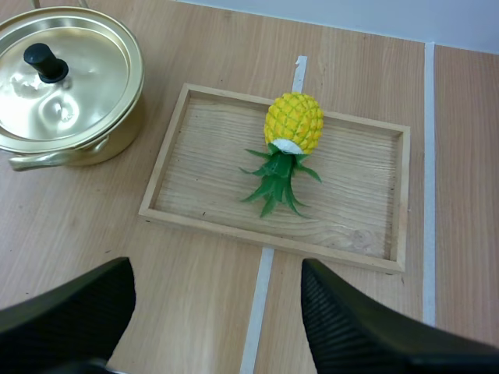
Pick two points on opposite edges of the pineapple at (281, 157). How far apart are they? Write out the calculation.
Physical size ~ 10.9 cm
Endpoints: (279, 202), (284, 94)
Size in pixels = sqrt((284 - 279)**2 + (202 - 94)**2) = 108 px
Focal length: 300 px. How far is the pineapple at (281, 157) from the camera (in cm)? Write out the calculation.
Distance from the camera = focal length * physical size / size in pixels = 300 * 10.9 / 108 = 30.3 cm
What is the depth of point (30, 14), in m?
0.310
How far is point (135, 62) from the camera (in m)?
0.296
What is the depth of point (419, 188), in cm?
33.6
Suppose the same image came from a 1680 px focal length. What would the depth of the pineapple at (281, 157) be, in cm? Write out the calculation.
Distance from the camera = focal length * physical size / size in pixels = 1680 * 10.9 / 108 = 169.6 cm
